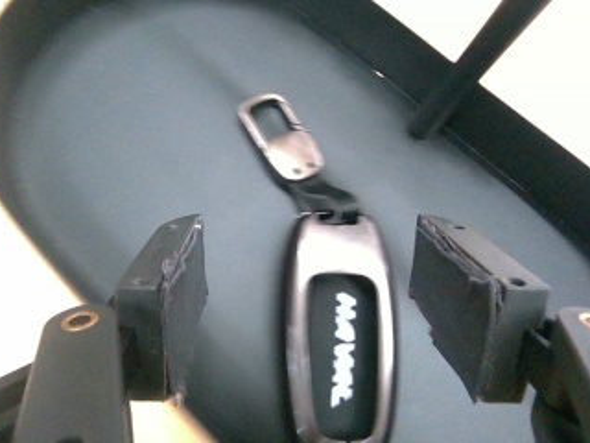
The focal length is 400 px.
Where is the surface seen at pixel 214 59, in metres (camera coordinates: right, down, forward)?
(-0.037, -0.073, 0.180)

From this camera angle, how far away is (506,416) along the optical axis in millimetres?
149

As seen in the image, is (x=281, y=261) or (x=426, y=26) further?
(x=426, y=26)

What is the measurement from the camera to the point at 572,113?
0.644ft

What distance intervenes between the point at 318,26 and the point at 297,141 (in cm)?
6.1

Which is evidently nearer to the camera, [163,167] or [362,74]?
[163,167]

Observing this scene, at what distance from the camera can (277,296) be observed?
15.3cm

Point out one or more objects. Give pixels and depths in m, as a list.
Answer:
- thin black post (474, 63): 0.137 m
- black key fob (336, 336): 0.116 m

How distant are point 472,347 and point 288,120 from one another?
0.124 meters

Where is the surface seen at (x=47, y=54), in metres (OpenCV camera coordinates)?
(-0.109, -0.073, 0.169)

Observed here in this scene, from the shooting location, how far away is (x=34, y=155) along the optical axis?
157 millimetres

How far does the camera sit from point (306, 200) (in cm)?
16.0

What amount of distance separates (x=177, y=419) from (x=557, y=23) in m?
0.255

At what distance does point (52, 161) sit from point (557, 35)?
0.247 meters

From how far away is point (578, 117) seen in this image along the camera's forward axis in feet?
0.643

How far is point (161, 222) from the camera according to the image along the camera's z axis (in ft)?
0.510

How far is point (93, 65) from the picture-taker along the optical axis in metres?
0.171
